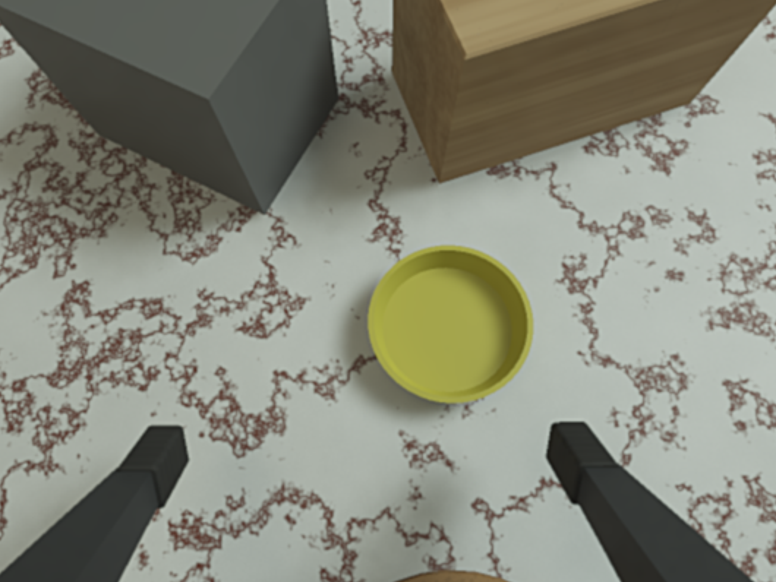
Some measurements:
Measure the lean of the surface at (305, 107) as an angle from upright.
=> 0 degrees
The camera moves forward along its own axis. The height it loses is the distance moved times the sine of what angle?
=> 70 degrees
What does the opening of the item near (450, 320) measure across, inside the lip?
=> 54 mm
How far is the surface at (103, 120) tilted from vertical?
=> 0 degrees
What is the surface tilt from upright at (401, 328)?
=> 90 degrees
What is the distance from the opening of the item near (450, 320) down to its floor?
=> 10 mm
